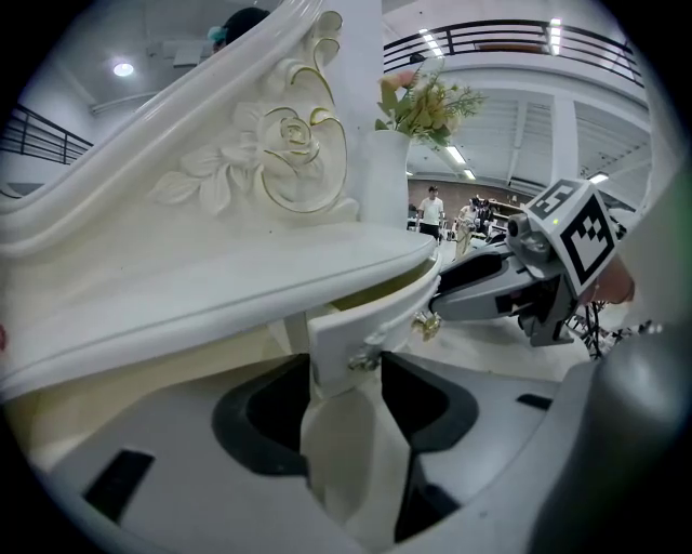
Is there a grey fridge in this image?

No

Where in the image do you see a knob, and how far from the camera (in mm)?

(362,364), 91 mm

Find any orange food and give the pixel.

I can't see the orange food here.

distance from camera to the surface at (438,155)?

3104 mm

